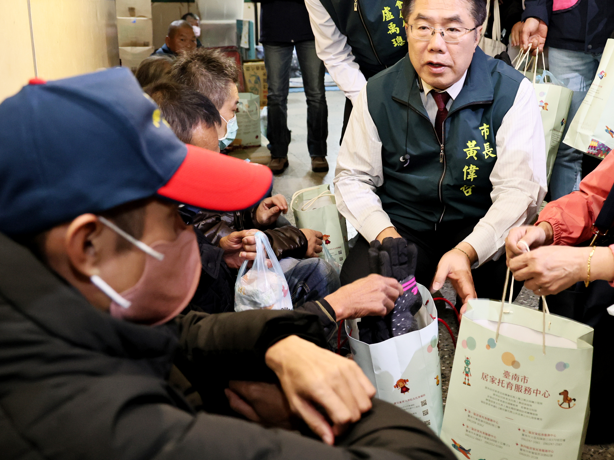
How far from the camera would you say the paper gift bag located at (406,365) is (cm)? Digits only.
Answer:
129.9
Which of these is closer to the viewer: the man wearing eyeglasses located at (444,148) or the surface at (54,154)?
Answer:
surface at (54,154)
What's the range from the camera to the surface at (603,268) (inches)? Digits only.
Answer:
51.5
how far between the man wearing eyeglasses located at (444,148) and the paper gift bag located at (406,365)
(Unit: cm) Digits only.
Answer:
63.5
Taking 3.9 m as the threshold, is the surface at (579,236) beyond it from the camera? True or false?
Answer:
false
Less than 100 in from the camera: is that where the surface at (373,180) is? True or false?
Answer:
true
